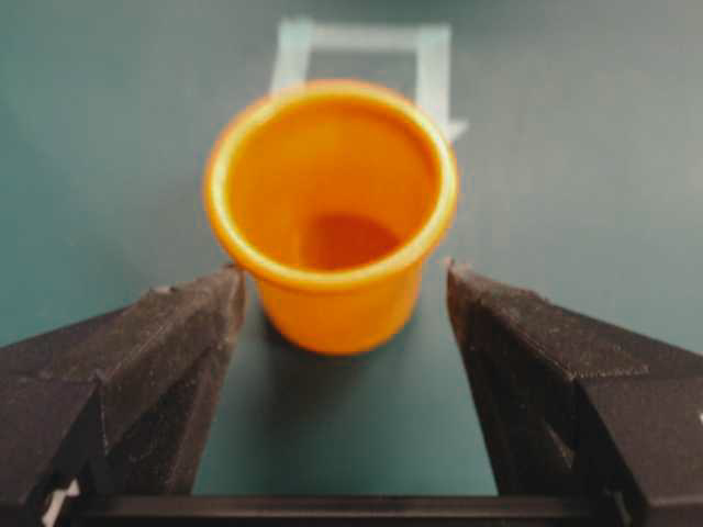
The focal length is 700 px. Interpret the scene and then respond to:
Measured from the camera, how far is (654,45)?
228 millimetres

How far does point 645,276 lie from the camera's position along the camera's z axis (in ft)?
0.625

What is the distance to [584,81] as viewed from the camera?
22.3 centimetres

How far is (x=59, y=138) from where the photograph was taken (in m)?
0.224

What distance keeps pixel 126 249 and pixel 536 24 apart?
152mm

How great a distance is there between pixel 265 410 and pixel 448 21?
143mm

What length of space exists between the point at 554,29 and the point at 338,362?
0.135 meters

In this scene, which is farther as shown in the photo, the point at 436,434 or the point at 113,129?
the point at 113,129

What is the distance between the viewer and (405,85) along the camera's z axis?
22.6cm

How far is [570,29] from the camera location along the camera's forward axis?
233mm

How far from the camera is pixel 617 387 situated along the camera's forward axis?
8.3 centimetres

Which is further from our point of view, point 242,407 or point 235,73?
point 235,73

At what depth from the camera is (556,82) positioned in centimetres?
22.4

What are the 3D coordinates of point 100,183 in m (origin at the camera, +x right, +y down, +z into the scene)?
(-0.073, -0.023, 0.214)

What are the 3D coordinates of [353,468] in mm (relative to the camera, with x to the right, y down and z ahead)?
(3, 51, 172)

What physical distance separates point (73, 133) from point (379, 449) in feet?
0.457

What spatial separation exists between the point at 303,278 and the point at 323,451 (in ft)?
0.219

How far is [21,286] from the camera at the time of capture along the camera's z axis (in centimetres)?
19.8

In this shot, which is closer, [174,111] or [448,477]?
[448,477]

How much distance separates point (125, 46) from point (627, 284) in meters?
0.179

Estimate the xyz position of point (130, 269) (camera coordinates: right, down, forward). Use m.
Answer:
(-0.059, 0.003, 0.198)
